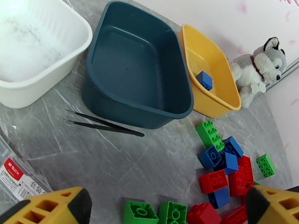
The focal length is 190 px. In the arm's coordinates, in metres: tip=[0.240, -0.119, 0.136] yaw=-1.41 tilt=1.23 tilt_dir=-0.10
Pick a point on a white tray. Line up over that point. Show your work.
White tray: at (39, 24)
Spot straight below the gripper: (102, 209)
Error right in the picture: about -0.192 m
Error up in the picture: about 0.239 m
Picture right, in the arm's axes = (cos(yaw), sin(yaw)) = (cos(-1.41), sin(-1.41)) = (0.160, -0.987)
Picture up, in the arm's axes = (-sin(yaw), cos(yaw)) = (0.987, 0.160)
Move = error right * picture right + error up * picture up = -0.192 * (0.160, -0.987) + 0.239 * (0.987, 0.160) = (0.205, 0.228) m
New position = tip + move = (0.240, -0.119) + (0.205, 0.228) = (0.445, 0.109) m
Distance to move = sqrt(0.205^2 + 0.228^2) = 0.307 m
Lined up before moving (within 0.02 m)? 0.307 >= 0.02, so no
